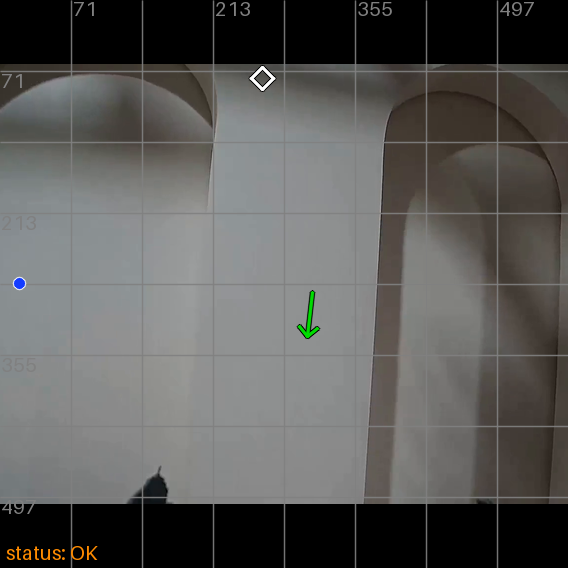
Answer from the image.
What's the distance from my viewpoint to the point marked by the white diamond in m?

1.46

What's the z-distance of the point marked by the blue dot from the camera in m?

1.43

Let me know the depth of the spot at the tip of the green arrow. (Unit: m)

1.34

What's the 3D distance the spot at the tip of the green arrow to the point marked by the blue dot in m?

0.86

